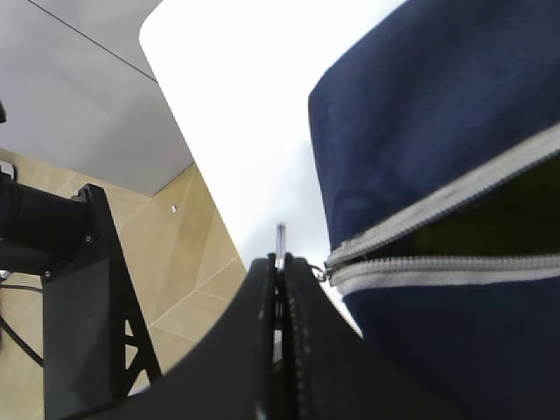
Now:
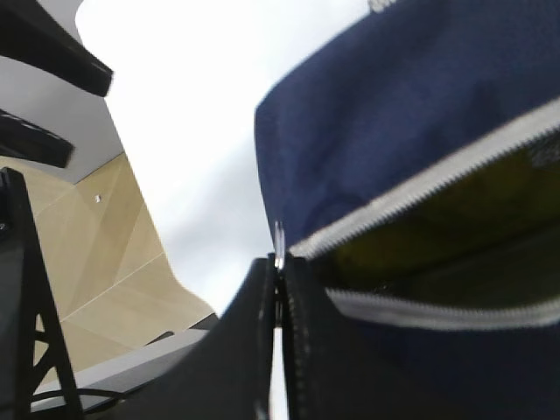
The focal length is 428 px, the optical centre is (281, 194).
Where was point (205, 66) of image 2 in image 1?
[263, 65]
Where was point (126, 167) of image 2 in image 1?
[197, 177]
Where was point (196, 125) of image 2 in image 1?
[258, 126]
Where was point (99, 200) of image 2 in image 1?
[175, 210]
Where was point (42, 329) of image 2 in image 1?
[131, 334]
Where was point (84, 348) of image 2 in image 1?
[172, 351]
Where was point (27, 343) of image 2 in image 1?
[118, 348]
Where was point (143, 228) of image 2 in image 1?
[217, 234]
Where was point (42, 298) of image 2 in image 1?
[129, 305]
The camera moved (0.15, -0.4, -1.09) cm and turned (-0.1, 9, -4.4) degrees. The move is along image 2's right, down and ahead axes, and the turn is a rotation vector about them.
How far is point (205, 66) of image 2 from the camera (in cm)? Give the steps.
Match in image 1: (263, 65)
Lens distortion: small
Corrected for the turn = (263, 65) rotated by (0.1, -9, 4.4) degrees = (205, 58)
Shift in y = 58 - 66 = -8 px, too small to triangulate
Depth ~ 46.9 cm
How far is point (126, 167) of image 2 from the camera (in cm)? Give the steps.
Match in image 1: (197, 177)
Lens distortion: small
Corrected for the turn = (197, 177) rotated by (0.1, -9, 4.4) degrees = (126, 166)
Shift in y = 166 - 167 = -1 px, too small to triangulate
Depth ~ 156.0 cm
